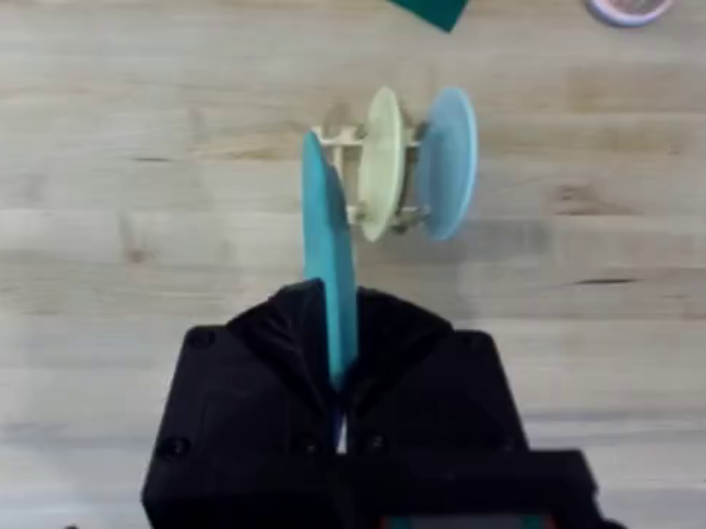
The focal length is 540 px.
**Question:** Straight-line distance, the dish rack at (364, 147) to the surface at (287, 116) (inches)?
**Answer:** 3.0 in

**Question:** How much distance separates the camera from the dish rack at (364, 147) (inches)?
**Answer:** 17.7 in

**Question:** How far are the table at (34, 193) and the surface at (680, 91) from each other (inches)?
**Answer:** 22.5 in

